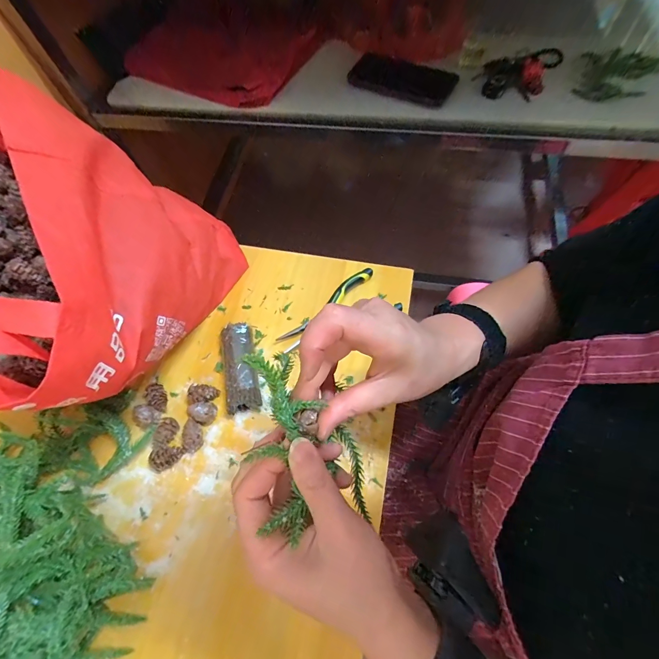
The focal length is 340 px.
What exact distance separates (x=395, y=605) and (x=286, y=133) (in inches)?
24.95

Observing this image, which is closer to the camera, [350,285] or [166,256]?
[166,256]

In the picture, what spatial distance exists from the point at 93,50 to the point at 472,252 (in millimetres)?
1051

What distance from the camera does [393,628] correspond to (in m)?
0.17

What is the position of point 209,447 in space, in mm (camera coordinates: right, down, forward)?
(-136, 134, 382)

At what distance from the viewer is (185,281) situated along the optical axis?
0.39 m

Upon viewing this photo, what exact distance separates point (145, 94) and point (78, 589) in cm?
76.2

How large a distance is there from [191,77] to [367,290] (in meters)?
0.50

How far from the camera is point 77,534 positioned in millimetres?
307

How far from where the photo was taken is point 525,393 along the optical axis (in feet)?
0.79

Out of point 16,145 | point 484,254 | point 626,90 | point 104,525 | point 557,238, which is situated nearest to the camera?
point 16,145

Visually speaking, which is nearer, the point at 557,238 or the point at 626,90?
the point at 626,90

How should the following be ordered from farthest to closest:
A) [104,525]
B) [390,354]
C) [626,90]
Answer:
[626,90] > [104,525] > [390,354]

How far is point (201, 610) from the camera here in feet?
1.06

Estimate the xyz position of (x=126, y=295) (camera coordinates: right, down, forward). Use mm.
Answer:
(-191, -32, 316)

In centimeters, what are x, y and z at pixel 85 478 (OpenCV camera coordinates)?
(-27.2, 16.6, 37.5)

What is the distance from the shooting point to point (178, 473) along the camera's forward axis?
0.37m

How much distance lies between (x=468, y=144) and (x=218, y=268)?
43.9 centimetres

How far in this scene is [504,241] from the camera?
42.65 inches

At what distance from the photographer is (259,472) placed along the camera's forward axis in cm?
18.3

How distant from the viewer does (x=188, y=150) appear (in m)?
0.64

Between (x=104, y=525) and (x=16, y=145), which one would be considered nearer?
(x=16, y=145)

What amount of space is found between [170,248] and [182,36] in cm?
40.9
